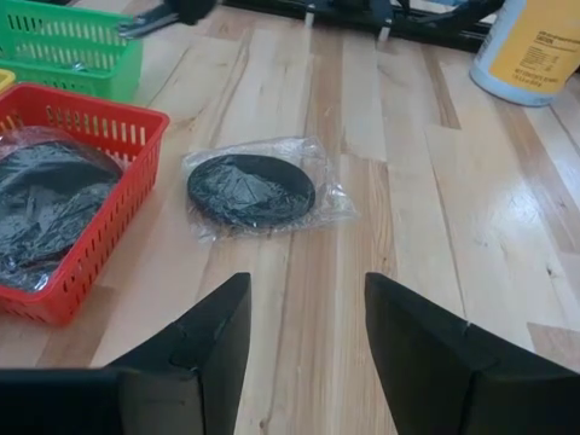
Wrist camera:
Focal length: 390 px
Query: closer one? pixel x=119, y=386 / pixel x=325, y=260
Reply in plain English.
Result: That's pixel x=119, y=386.
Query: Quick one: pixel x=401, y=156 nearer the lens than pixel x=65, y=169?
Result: no
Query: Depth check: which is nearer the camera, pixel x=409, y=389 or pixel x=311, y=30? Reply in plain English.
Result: It looks like pixel x=409, y=389 is nearer.
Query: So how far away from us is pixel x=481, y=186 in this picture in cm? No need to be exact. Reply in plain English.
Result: Depth: 36 centimeters.
